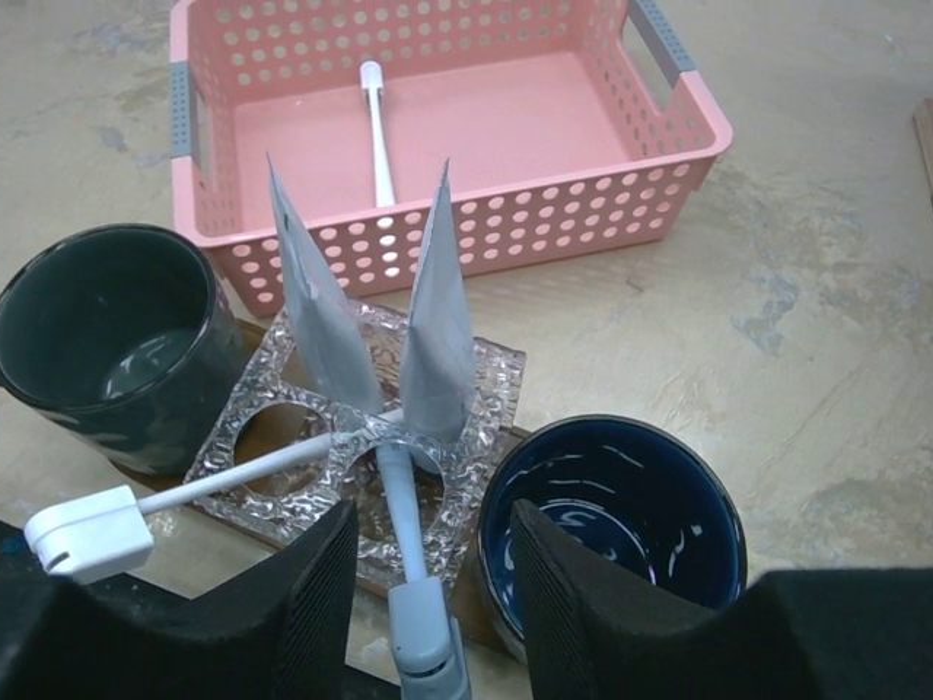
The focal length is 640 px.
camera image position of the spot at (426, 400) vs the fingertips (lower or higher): higher
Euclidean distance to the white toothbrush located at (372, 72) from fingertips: 38.9 centimetres
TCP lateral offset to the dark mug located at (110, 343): 16.3 centimetres to the left
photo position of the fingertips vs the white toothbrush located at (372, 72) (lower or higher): lower
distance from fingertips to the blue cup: 12.8 centimetres
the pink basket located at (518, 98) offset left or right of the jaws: 6.1 centimetres to the right
